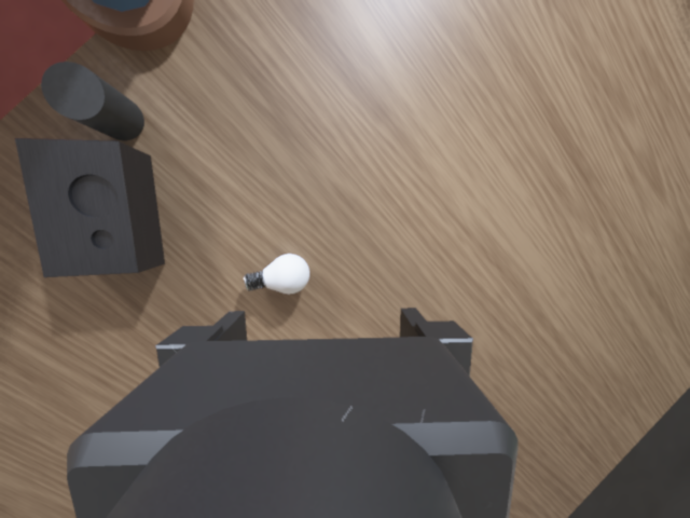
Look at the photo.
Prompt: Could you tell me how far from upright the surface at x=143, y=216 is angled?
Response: About 0 deg

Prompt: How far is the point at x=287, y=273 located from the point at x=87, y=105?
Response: About 171mm

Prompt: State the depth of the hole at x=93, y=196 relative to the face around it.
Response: About 3mm

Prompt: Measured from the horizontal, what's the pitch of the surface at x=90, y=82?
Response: About 0 deg

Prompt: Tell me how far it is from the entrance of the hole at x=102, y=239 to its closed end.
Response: About 3mm

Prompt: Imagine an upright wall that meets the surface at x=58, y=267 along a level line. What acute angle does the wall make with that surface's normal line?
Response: About 0 deg

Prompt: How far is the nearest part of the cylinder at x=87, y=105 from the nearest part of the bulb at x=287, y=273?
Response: About 141mm

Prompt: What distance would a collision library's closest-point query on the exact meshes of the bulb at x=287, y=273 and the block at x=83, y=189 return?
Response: About 71mm

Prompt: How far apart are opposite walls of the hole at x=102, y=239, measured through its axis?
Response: About 14mm

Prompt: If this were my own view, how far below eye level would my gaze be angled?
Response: About 76 deg

